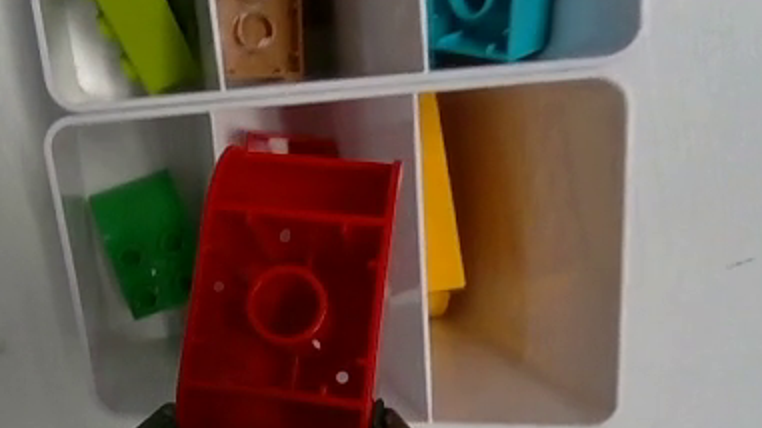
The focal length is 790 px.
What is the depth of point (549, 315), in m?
0.24
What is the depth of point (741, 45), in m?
0.33
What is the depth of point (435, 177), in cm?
24.6
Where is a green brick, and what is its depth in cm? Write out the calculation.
Position in the image: (141, 217)
Edge pixels: (128, 185), (172, 307)
Apparent size = sqrt((172 - 128)^2 + (307 - 185)^2) = 130 px
Physical size: about 4.8 cm
Depth = focal length * physical size / apparent size = 790 * 4.8 / 130 = 29.2 cm
